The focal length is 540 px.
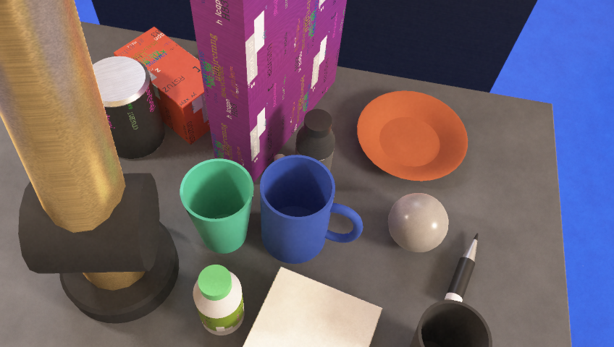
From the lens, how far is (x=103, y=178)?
16.88 inches

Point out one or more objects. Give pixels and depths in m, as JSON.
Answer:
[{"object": "box", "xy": [172, 82], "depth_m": 0.645}, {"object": "marker", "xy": [463, 273], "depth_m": 0.598}, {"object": "ball", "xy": [418, 222], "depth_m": 0.578}, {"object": "cup", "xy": [219, 199], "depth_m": 0.612}]

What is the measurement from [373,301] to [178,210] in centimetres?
24.9

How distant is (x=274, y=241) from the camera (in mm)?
579

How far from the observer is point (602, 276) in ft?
4.811

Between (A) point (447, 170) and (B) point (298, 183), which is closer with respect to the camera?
(B) point (298, 183)

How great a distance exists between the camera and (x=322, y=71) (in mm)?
690

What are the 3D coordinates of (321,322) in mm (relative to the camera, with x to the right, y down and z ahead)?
(15, 147, 534)

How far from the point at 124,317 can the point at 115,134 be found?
0.208 m

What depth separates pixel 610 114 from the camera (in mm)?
1774

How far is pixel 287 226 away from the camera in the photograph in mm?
535

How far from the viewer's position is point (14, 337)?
552mm

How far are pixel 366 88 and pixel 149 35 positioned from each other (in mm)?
295

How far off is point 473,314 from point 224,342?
0.818ft

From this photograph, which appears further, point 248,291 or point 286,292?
point 248,291

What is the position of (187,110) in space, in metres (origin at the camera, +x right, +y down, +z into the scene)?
(-0.140, -0.073, 0.636)

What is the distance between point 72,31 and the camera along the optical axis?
34.8 cm

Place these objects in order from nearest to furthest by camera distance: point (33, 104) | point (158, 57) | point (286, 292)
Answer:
point (33, 104)
point (286, 292)
point (158, 57)
